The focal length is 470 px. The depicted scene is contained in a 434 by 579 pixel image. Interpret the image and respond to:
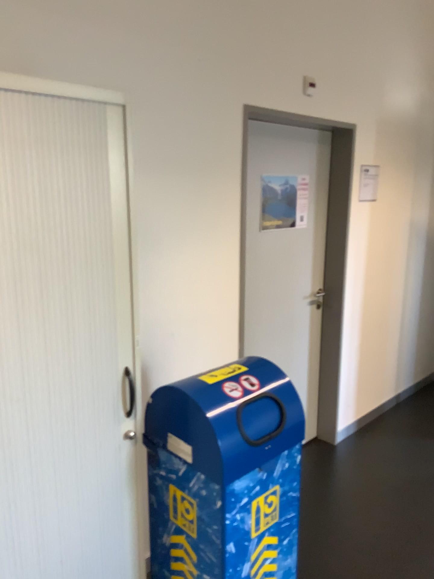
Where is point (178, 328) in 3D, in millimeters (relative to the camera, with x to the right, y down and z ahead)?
(-161, 193, 2045)

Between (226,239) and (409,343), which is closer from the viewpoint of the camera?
(226,239)

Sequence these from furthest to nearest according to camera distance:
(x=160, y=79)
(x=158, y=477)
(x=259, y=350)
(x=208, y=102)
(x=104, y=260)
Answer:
1. (x=259, y=350)
2. (x=208, y=102)
3. (x=160, y=79)
4. (x=158, y=477)
5. (x=104, y=260)

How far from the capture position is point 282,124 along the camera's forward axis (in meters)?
2.50

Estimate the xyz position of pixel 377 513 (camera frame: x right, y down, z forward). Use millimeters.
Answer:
(832, 1186, 2449)

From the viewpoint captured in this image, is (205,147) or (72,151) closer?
(72,151)

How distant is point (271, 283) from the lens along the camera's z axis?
267 centimetres

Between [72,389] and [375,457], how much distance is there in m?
2.36

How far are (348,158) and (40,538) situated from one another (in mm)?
2467

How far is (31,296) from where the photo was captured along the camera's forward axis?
1.12m

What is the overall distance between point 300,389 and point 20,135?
2499mm

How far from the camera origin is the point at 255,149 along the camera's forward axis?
239cm

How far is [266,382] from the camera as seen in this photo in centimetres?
151

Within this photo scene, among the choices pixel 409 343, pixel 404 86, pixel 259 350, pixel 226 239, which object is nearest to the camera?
pixel 226 239

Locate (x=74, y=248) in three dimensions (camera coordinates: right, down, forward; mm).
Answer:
(-350, -85, 1174)

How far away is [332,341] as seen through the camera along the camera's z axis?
311 centimetres

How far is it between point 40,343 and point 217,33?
1483mm

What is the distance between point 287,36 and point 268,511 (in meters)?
2.05

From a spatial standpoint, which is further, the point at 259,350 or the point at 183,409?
the point at 259,350

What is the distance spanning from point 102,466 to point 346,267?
2.10 meters

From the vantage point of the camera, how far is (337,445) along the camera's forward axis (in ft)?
10.3

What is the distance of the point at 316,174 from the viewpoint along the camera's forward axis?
112 inches

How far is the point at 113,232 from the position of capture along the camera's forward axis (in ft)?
4.11
